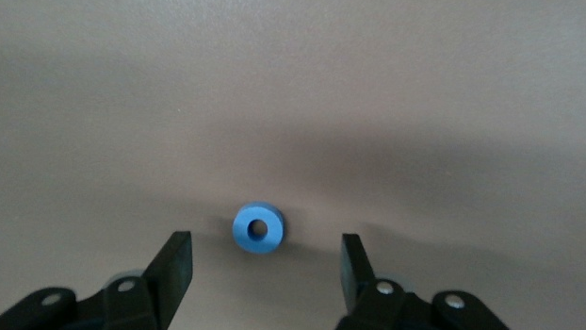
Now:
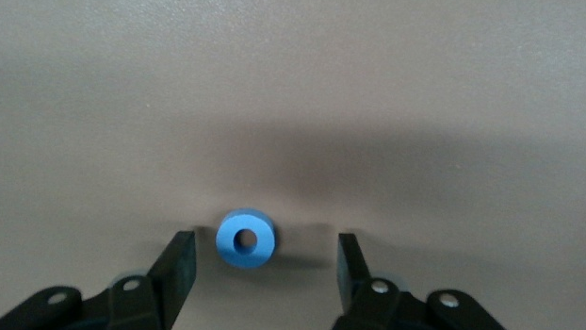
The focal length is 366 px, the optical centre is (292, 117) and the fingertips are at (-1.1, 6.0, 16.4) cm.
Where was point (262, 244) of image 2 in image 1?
[272, 233]
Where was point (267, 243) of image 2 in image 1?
[276, 232]
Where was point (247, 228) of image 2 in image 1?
[259, 219]
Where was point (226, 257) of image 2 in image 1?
[241, 243]
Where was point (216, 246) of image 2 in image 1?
[232, 233]
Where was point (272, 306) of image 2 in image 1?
[281, 287]
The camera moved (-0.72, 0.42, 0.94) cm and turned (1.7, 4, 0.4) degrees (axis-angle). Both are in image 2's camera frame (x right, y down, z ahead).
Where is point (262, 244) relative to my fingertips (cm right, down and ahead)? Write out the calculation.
In image 1: (272, 233)
Lens distortion: small
Corrected for the turn = (272, 233) rotated by (-1.7, -4, -0.4) degrees = (247, 246)
Disparity in x = 247 − 262 = -15 px
Pixels from centre = 247 − 292 = -45 px
Depth = (focal length × move right − pixels from centre × move ahead) / disparity = (366 × (-0.72) − (-45) × 0.94) / (-15) = (-263.52 − (-42.3)) / (-15) = -221.22 / (-15) = 14.7 cm
Right of the camera = (x − centre x) × depth / focal length = (262 − 292) × 14.7 / 366 = -1.2 cm
Down from the camera = (y − centre y) × depth / focal length = (244 − 117) × 14.7 / 366 = 5.1 cm
Offset = (right, down, depth) − fingertips = (-1.2, 5.1, 14.7) − (-1.1, 6.0, 16.4) = (-0.1, -0.9, -1.7) cm
Would closing now pinch that exact spot? yes
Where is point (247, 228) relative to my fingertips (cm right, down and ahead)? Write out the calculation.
In image 1: (259, 219)
Lens distortion: small
Corrected for the turn = (259, 219) rotated by (-1.7, -4, -0.4) degrees = (233, 232)
Disparity in x = 233 − 247 = -14 px
Pixels from centre = 233 − 292 = -59 px
Depth = (focal length × move right − pixels from centre × move ahead) / disparity = (366 × (-0.72) − (-59) × 0.94) / (-14) = (-263.52 − (-55.46)) / (-14) = -208.06 / (-14) = 14.9 cm
Right of the camera = (x − centre x) × depth / focal length = (247 − 292) × 14.9 / 366 = -1.8 cm
Down from the camera = (y − centre y) × depth / focal length = (228 − 117) × 14.9 / 366 = 4.5 cm
Offset = (right, down, depth) − fingertips = (-1.8, 4.5, 14.9) − (-1.1, 6.0, 16.4) = (-0.7, -1.5, -1.5) cm
Would closing now pinch that exact spot? maybe
